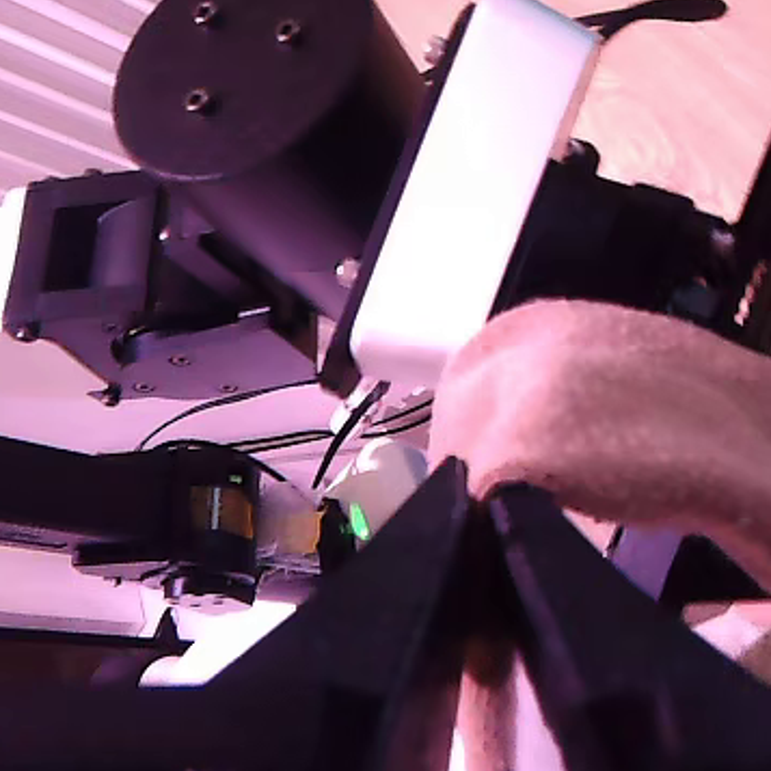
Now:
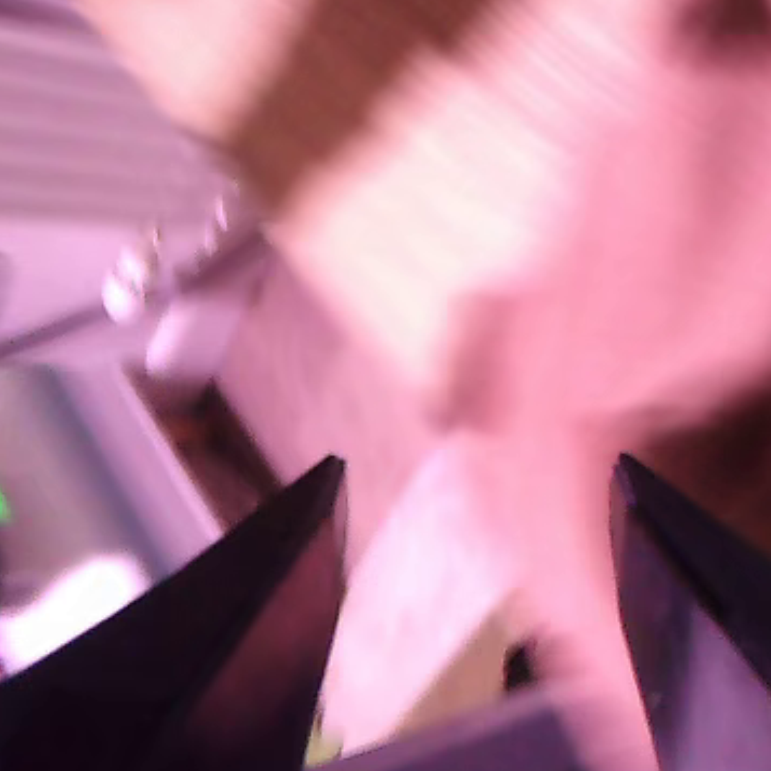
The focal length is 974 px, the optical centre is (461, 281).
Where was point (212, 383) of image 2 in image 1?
hidden
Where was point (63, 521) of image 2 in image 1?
hidden
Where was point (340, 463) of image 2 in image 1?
on the gripper
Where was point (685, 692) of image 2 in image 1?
on the gripper
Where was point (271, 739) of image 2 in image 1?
on the gripper
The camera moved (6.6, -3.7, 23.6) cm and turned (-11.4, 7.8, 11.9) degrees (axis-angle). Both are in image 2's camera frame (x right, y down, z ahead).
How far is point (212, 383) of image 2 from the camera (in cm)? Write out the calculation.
Match in image 1: hidden, so can't triangulate
Estimated depth ≈ 149.2 cm
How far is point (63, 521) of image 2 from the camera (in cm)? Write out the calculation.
Match in image 1: hidden, so can't triangulate
Estimated depth ≈ 36.4 cm
